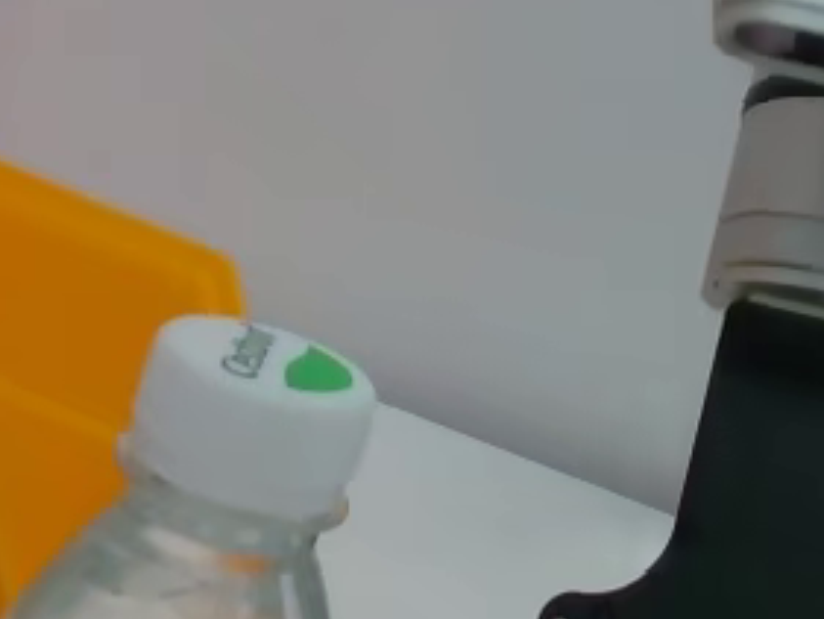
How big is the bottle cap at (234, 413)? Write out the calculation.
Real size ≈ 3.0 cm
Edges: (142, 388), (363, 448)
Size in the image = √((363 − 142)² + (448 − 388)²) = 229 px
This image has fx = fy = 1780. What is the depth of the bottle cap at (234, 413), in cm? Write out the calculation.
Depth = focal length × real size ÷ size in the image = 1780 × 3.0 ÷ 229 = 23.3 cm
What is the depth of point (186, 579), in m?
0.239
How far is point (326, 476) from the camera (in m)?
0.238
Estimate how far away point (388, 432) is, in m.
0.794
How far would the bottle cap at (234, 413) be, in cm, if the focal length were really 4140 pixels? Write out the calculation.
Depth = focal length × real size ÷ size in the image = 4140 × 3.0 ÷ 229 = 54.2 cm
